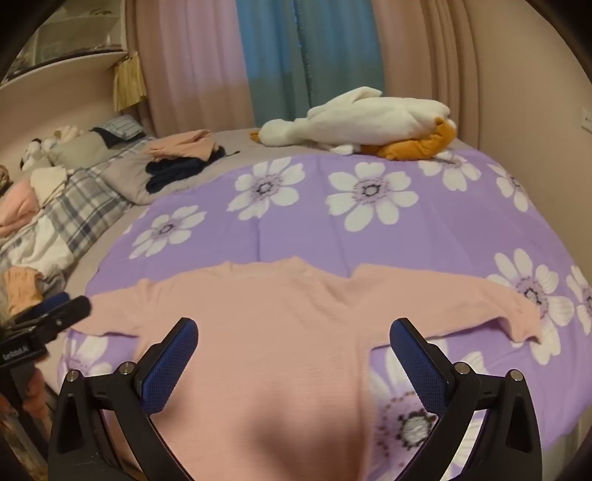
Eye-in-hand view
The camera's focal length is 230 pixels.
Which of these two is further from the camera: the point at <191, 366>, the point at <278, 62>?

The point at <278, 62>.

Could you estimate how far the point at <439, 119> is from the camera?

About 458 millimetres.

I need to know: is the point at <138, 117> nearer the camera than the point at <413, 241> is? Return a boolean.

False

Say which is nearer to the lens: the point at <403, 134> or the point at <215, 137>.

The point at <403, 134>.

